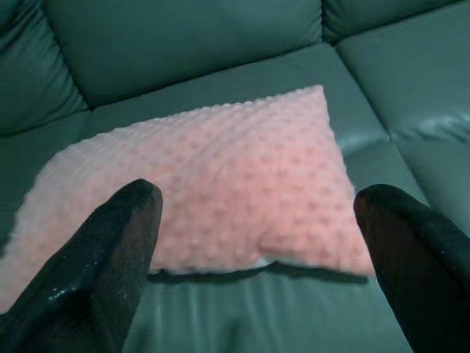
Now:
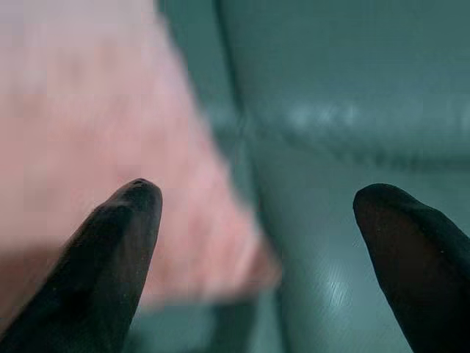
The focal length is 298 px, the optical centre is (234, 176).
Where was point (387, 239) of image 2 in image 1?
on the gripper
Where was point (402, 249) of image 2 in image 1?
on the gripper
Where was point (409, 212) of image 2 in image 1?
on the gripper
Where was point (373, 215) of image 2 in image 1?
on the gripper
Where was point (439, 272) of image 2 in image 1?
on the gripper
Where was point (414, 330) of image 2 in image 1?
on the gripper
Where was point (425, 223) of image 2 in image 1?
on the gripper
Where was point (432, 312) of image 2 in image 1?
on the gripper
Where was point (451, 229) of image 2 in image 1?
on the gripper
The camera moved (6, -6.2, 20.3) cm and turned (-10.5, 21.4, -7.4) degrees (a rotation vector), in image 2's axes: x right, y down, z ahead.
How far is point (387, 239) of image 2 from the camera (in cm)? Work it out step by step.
Same point in image 1: it moves with the camera, so can't triangulate
Depth by eye ~ 8.8 cm
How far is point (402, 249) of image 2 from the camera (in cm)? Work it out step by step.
Same point in image 1: it moves with the camera, so can't triangulate
Depth by eye ~ 8.2 cm
